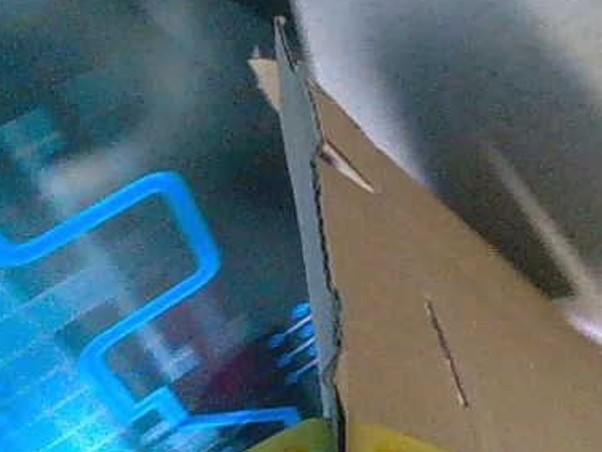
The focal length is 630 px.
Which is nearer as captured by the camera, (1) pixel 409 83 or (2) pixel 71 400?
(1) pixel 409 83

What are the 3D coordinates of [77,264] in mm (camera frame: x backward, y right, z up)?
(-505, -176, -30)

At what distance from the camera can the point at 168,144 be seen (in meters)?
0.497

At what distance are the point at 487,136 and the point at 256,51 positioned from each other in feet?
0.683

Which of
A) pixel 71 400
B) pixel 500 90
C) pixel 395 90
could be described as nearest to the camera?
pixel 500 90

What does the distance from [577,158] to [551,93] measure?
39 millimetres

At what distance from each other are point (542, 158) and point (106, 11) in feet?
0.973

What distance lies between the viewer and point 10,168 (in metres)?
0.440

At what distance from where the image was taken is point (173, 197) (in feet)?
1.714

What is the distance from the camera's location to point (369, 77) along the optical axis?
1.509 ft

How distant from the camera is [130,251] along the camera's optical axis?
0.526 m

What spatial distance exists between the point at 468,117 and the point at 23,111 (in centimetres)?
29.3

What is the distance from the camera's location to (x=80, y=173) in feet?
1.538

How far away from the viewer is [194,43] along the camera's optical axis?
18.38 inches

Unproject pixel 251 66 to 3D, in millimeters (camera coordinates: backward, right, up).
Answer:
(-502, -39, 127)

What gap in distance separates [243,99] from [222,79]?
2.7cm

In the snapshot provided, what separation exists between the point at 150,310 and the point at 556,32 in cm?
41.4

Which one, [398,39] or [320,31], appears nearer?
[398,39]

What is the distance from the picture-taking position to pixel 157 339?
58.8 cm

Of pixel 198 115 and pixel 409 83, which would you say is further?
pixel 198 115

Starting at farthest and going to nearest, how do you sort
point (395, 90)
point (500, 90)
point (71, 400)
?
point (71, 400)
point (395, 90)
point (500, 90)

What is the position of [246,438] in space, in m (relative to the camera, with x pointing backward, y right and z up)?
(-0.738, -0.063, -0.249)

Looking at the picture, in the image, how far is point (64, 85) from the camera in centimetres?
43.2
